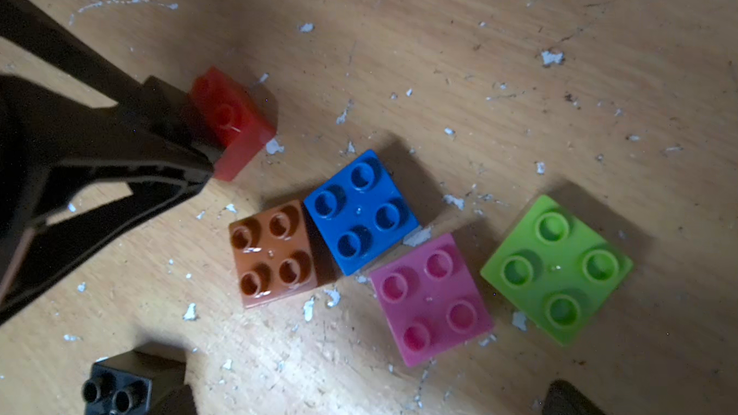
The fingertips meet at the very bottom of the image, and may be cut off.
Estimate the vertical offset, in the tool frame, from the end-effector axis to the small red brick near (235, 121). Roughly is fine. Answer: up 5 cm
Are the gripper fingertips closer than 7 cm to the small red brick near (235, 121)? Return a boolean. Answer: false
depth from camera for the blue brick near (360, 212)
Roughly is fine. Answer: 13 cm
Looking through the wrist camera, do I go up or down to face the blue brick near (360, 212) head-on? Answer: up
